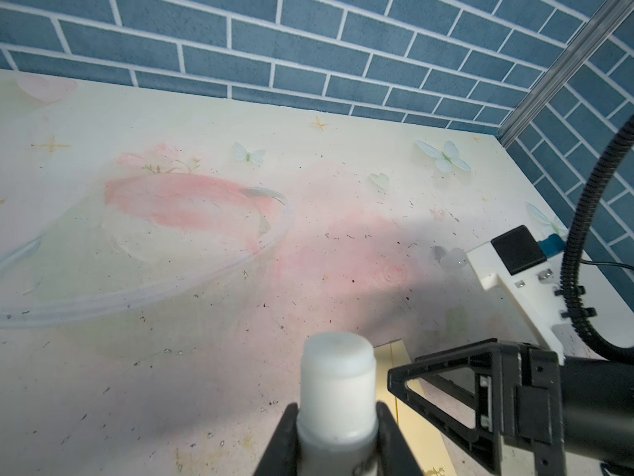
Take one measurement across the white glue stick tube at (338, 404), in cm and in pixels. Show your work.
Real span ≈ 2.1 cm
Opposite edges: (300, 404), (375, 404)
Span in pixels = 375 - 300 = 75 px
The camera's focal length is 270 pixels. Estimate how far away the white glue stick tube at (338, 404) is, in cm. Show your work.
Depth = focal length × real span / span in pixels = 270 × 2.1 / 75 = 7.6 cm
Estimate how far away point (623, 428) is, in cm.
14.6
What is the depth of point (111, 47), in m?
0.342
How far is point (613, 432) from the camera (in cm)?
14.7
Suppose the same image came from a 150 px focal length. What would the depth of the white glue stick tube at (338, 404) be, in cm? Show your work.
Depth = focal length × real span / span in pixels = 150 × 2.1 / 75 = 4.2 cm
